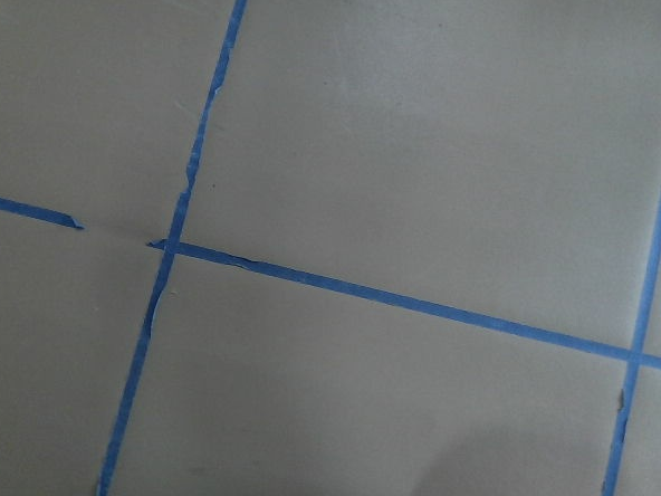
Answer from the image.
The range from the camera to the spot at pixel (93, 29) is 438 millimeters.
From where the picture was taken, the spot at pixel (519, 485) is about 428 millimeters away.
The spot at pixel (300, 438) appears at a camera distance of 423 millimeters.
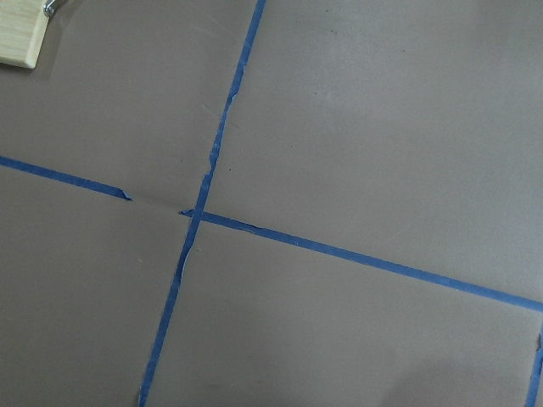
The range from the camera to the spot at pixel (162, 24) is 448 millimeters.
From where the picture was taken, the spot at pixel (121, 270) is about 423 millimeters away.
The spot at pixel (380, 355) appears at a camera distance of 421 millimeters.
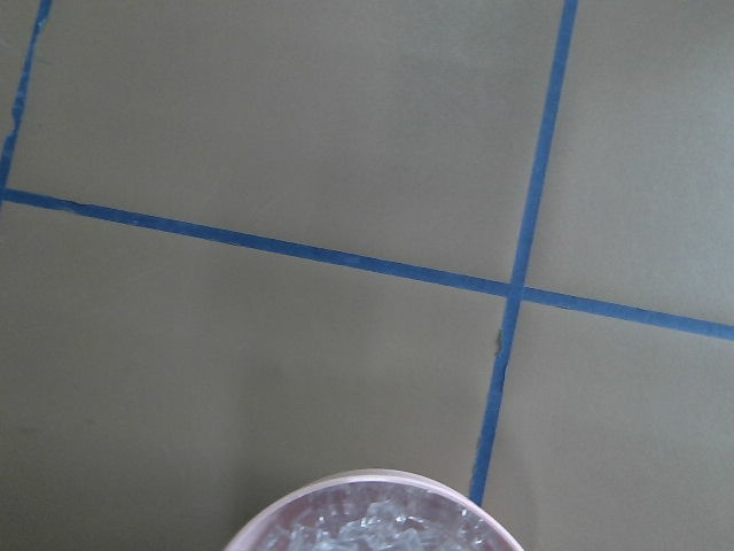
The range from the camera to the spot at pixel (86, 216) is 406 millimeters.
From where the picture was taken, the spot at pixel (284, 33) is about 406 millimeters away.
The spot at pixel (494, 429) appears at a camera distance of 380 millimeters.
